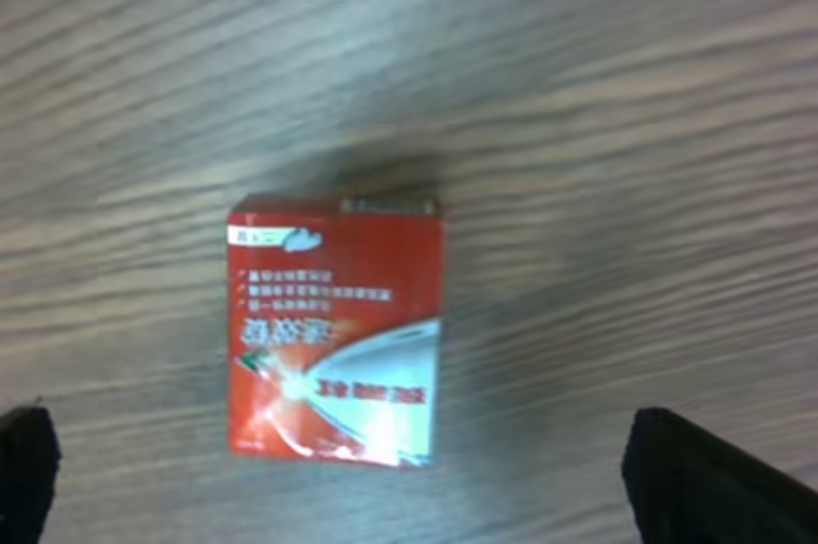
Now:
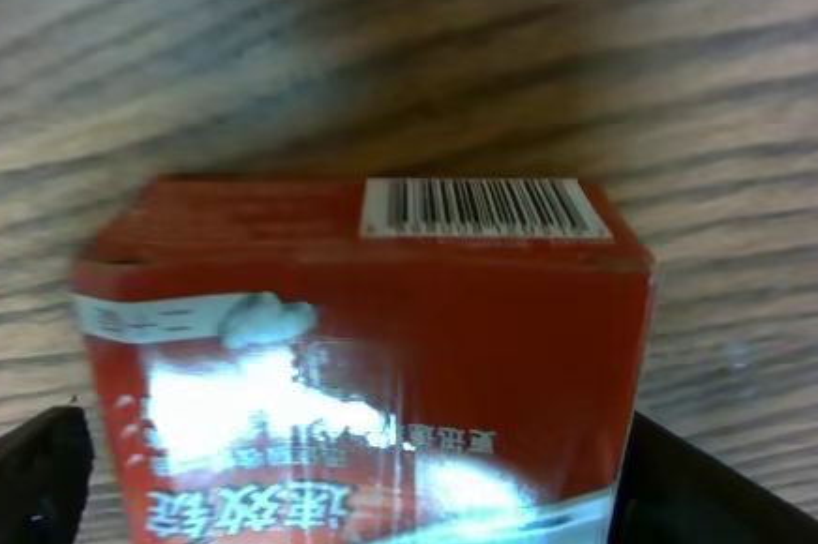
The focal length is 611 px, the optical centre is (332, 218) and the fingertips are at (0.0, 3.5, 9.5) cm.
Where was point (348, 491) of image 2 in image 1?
[330, 323]
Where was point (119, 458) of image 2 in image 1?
[233, 302]
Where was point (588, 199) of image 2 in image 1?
[429, 207]
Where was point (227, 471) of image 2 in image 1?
[279, 310]
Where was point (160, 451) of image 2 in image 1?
[252, 297]
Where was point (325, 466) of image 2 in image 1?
[320, 310]
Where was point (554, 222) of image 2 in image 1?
[415, 210]
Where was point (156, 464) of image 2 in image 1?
[250, 304]
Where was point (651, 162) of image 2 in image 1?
[463, 199]
